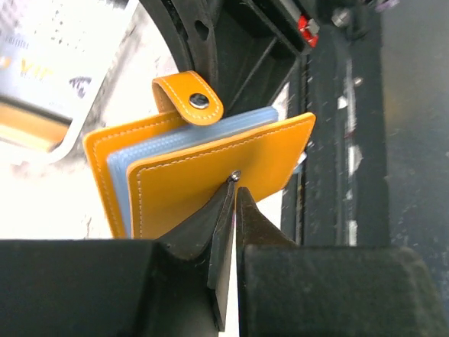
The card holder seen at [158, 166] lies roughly 4.8 cm from the fingertips.
